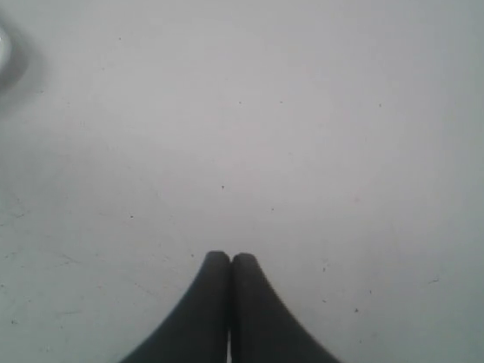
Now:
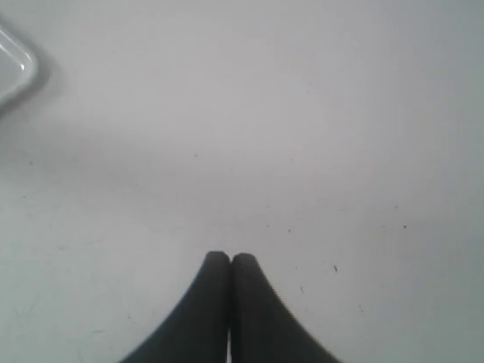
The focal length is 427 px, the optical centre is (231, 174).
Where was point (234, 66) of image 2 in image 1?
[278, 62]
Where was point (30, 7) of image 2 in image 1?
out of view
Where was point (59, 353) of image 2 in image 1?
out of view
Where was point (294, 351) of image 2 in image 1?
on the gripper
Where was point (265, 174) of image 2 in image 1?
[321, 219]
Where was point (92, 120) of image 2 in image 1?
[79, 129]
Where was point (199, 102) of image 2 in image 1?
[229, 109]
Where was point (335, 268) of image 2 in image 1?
out of view
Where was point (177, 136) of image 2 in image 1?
[197, 158]
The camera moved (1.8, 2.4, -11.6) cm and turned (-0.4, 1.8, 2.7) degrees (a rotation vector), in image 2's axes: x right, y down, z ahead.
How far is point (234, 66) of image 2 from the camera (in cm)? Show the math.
In image 1: (278, 62)
Lens distortion: small
With the camera's turn undone = (278, 62) rotated by (0.4, -1.8, -2.7) degrees = (259, 57)
Disparity in x = 259 − 234 = 25 px
Pixels from centre = 259 − 231 = 28 px
Depth = (focal length × move right − pixels from centre × move ahead) ÷ disparity = (427 × 1.8 − 28 × (-11.6)) ÷ 25 = (768.6 − (-324.8)) ÷ 25 = 1093.4 ÷ 25 = 43.7 cm
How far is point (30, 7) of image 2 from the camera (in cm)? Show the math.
In image 1: out of view, so can't triangulate
Depth ≈ 44.3 cm
